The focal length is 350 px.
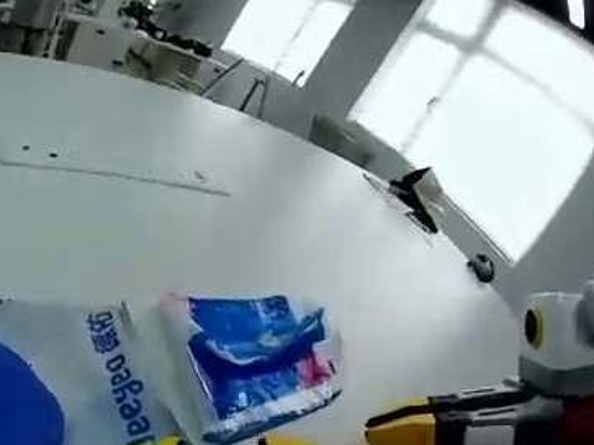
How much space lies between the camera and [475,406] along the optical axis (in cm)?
20.0

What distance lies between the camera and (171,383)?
180mm

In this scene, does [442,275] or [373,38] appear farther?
[373,38]

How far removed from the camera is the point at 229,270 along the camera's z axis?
0.318 meters

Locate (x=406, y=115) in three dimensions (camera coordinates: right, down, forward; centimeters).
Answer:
(91.8, -89.1, 265.2)

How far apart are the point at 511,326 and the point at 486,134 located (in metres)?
1.588

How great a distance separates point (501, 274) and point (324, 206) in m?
1.912

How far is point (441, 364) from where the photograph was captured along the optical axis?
1.433 ft

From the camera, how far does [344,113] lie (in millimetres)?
3014

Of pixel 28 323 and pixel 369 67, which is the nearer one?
pixel 28 323

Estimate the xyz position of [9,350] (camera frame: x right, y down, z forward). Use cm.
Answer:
(-14.0, 5.9, 11.7)

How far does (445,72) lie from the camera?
2.436 m

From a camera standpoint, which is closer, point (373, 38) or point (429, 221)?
point (429, 221)

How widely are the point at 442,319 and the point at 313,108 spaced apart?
9.553 feet

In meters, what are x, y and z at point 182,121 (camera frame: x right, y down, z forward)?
(-0.218, -0.209, 0.648)

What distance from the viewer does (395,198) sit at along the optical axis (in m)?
1.523

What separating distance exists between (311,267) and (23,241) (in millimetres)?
320

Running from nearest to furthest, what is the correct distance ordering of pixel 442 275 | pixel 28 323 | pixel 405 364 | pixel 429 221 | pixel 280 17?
1. pixel 28 323
2. pixel 405 364
3. pixel 442 275
4. pixel 429 221
5. pixel 280 17

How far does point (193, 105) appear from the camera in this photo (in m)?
0.830

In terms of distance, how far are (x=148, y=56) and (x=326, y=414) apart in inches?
160.13

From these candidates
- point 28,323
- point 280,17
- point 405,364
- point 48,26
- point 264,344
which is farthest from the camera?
point 280,17

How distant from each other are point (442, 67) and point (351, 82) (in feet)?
2.862

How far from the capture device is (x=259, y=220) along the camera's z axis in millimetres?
451
